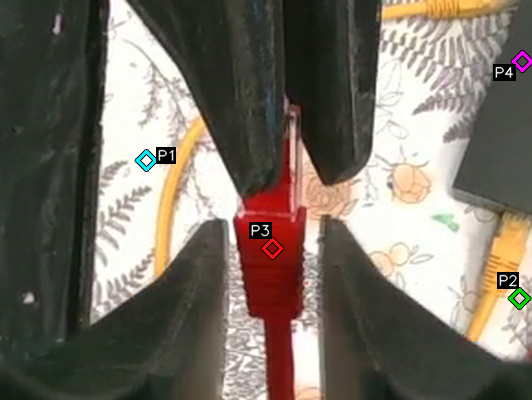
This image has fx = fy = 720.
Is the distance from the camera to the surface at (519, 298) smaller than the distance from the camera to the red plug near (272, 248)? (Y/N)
N.
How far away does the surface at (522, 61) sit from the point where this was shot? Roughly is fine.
0.29 m.
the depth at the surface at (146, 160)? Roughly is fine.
I'd estimate 0.36 m.
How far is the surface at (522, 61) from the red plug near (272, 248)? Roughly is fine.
They're about 0.20 m apart.
